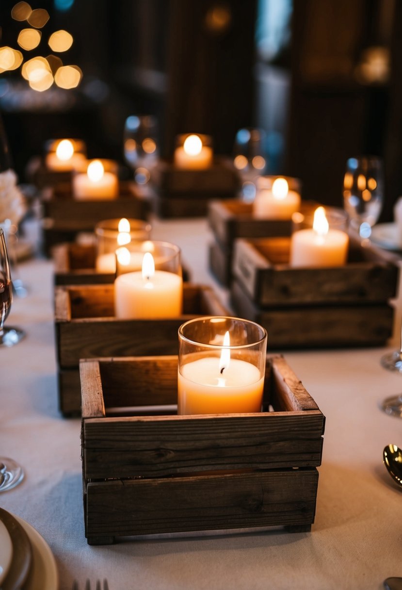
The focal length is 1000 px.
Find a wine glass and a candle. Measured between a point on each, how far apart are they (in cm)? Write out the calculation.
Wine glass: pixel (363, 193), depth ≈ 141.2 cm
Candle: pixel (219, 385), depth ≈ 85.1 cm
Gap in the image plane ≈ 30.7 cm
Depth gap = 141.2 − 85.1 = 56.1 cm
Total distance = √(gap in the image plane² + depth gap²) = √(30.7² + 56.1²) = 64.0 cm
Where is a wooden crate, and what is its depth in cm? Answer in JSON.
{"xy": [193, 455], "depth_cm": 80.9}
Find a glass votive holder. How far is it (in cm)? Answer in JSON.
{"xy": [221, 366], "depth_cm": 84.8}
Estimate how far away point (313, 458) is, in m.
0.830
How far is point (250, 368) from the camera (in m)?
0.865
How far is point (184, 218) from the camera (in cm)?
183.1
